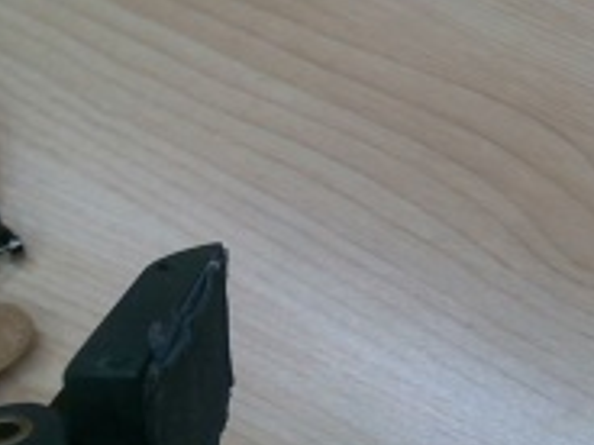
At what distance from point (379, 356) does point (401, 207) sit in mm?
41

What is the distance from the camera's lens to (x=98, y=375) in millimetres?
69

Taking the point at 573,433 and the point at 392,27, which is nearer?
the point at 573,433

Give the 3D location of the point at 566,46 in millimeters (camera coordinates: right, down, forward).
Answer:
(81, -53, 206)

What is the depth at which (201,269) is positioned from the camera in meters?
0.093

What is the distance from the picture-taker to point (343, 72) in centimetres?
20.8

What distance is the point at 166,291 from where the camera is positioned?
87 millimetres

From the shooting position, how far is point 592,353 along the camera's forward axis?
6.27 inches

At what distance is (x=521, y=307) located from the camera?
0.167 m

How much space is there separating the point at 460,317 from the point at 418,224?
0.091ft

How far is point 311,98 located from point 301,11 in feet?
0.115

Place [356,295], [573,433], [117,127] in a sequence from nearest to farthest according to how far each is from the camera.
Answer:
[573,433], [356,295], [117,127]

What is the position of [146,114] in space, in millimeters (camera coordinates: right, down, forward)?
(-42, -31, 207)

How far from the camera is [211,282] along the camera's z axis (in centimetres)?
9.1

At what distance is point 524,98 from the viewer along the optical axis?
198mm

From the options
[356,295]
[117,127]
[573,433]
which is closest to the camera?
[573,433]

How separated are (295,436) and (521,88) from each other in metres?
0.117

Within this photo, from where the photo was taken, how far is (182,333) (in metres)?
0.079

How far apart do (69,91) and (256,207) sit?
0.071 metres

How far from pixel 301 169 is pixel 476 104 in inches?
2.11

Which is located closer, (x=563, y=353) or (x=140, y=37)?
(x=563, y=353)

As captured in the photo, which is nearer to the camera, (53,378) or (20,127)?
(53,378)

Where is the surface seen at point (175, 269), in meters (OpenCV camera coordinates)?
(-0.016, 0.006, 0.094)
